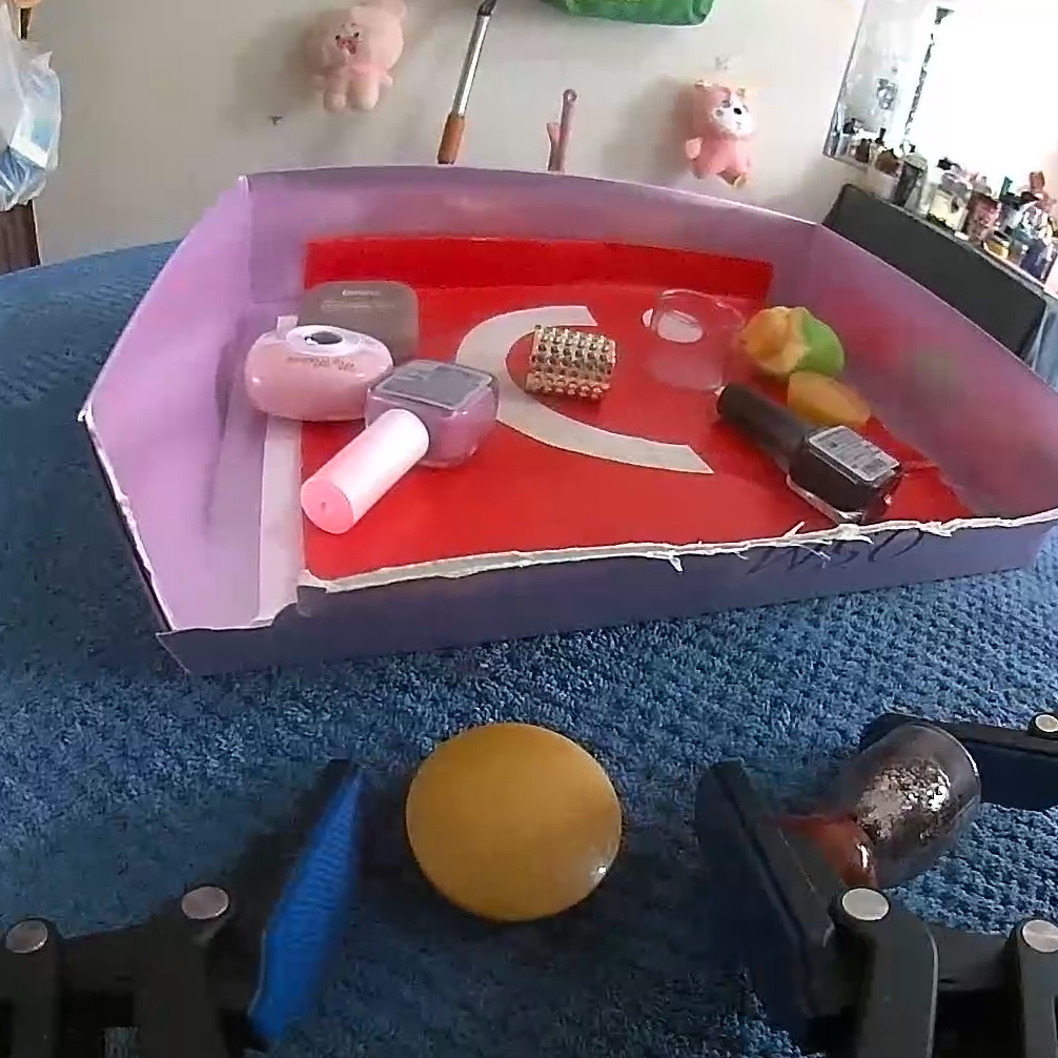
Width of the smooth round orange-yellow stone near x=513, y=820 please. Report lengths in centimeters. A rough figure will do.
4 centimeters
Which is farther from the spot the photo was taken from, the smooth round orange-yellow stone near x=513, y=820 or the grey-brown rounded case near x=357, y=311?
the grey-brown rounded case
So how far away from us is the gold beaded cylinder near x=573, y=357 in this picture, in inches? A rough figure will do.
9 inches
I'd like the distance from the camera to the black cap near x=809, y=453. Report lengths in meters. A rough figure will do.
0.21 meters
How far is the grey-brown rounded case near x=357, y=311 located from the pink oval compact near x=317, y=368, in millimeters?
57 millimeters
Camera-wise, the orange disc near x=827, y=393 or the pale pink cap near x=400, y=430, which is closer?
the pale pink cap
